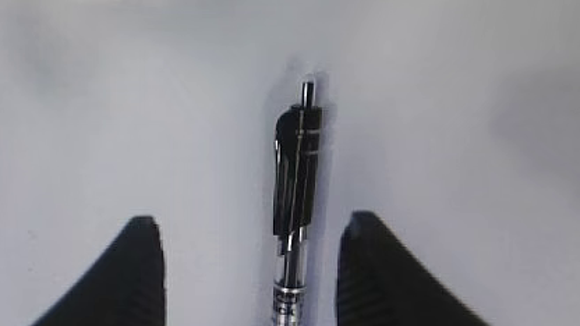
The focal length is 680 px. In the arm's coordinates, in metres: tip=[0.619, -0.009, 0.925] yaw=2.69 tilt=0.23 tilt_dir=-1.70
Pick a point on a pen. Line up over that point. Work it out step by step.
Pen: at (299, 124)
Spot straight below the gripper: (267, 85)
Error right in the image ≈ 0.012 m
Error up in the image ≈ -0.011 m
Image right, in the arm's axes = (cos(yaw), sin(yaw)) = (cos(2.69), sin(2.69)) = (-0.900, 0.436)
Image up, in the arm's axes = (-sin(yaw), cos(yaw)) = (-0.436, -0.900)
Move = error right × image right + error up × image up = 0.012 × (-0.900, 0.436) + (-0.011) × (-0.436, -0.900) = (-0.006, 0.015) m
New position = tip + move = (0.619, -0.009) + (-0.006, 0.015) = (0.613, 0.006) m
Distance to move = √((-0.006)² + 0.015²) = 0.016 m
Lined up before moving (within 0.02 m)? 0.016 < 0.02, so yes
